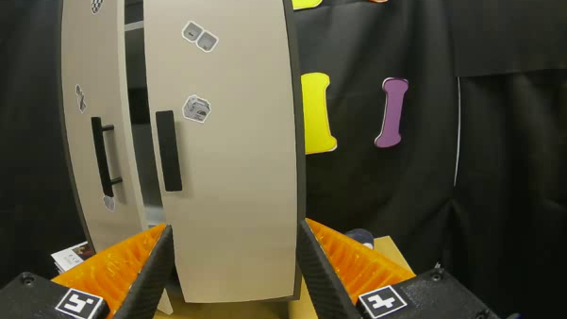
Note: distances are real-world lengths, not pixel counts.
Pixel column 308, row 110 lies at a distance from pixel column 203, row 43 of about 62.1 centimeters.
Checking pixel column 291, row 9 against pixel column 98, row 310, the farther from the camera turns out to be pixel column 291, row 9.
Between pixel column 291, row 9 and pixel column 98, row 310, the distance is 52.0 centimeters.
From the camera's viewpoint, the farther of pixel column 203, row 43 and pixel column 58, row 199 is pixel column 58, row 199.
